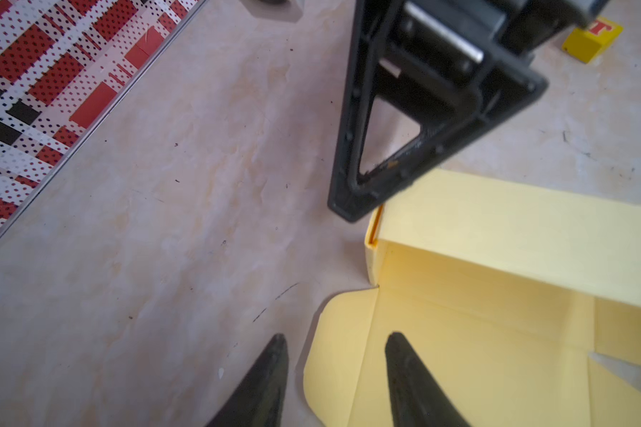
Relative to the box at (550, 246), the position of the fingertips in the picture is lower.
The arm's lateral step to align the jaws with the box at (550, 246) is 9.0 cm to the right.
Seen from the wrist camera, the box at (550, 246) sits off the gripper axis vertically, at 2.9 cm up.
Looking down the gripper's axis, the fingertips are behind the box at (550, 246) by 2.1 cm.
